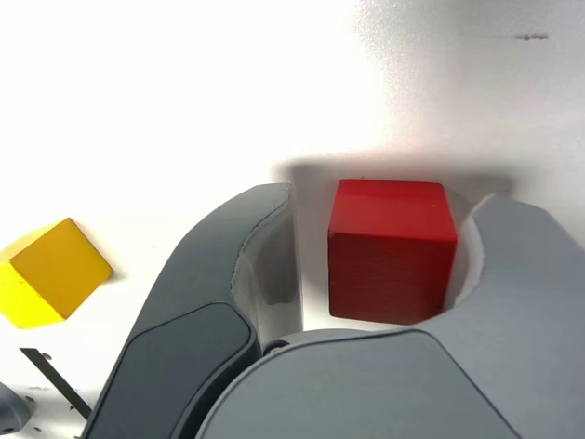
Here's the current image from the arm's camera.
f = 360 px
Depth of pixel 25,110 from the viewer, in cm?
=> about 16.7 cm
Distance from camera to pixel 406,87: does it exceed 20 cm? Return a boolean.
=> false
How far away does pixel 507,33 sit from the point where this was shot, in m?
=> about 0.112 m
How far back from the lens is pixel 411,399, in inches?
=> about 2.0 in
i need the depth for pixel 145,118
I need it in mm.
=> about 155 mm
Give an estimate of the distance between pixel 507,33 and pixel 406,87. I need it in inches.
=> about 1.3 in
